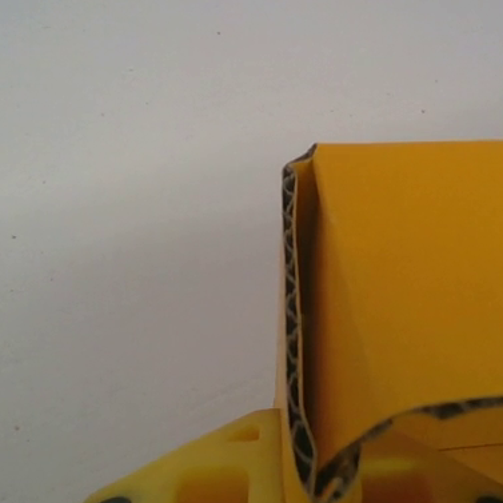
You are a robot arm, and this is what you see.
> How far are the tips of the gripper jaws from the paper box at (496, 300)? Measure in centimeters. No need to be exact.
About 5 cm
